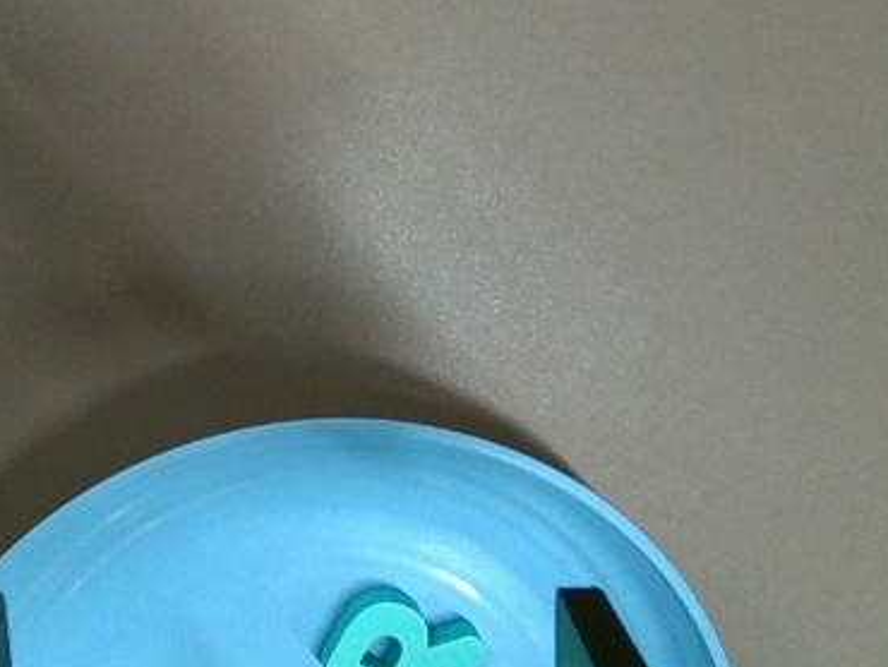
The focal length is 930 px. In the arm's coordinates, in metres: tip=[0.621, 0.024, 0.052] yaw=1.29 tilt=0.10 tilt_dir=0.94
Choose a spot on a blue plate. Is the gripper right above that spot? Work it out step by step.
Blue plate: at (178, 598)
Going straight down, the gripper lands at: (277, 499)
Gap right in the picture ≈ -0.023 m
Gap up in the picture ≈ -0.024 m
Picture right, in the arm's axes = (cos(yaw), sin(yaw)) = (cos(1.29), sin(1.29)) = (0.277, 0.961)
Picture up, in the arm's axes = (-sin(yaw), cos(yaw)) = (-0.961, 0.277)
Move = gap right · picture right + gap up · picture up = -0.023 · (0.277, 0.961) + (-0.024) · (-0.961, 0.277) = (0.017, -0.029) m
New position = tip + move = (0.621, 0.024) + (0.017, -0.029) = (0.638, -0.005) m
Distance to move = √(0.017² + (-0.029)²) = 0.034 m
Lined up (within 0.02 m)? 0.034 ≥ 0.02, so no
